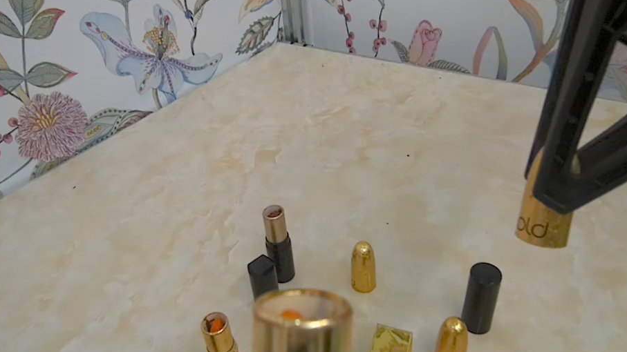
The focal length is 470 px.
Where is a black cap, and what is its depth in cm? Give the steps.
Pixel: (482, 285)
Edges: (472, 333), (488, 263)
Size in pixels = √((488 - 472)² + (333 - 263)²) = 72 px
True size ≈ 4.9 cm
Distance = focal length × true size / size in pixels = 470 × 4.9 / 72 = 32.0 cm
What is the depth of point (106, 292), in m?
0.397
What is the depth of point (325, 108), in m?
0.618
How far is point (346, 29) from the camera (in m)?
0.833
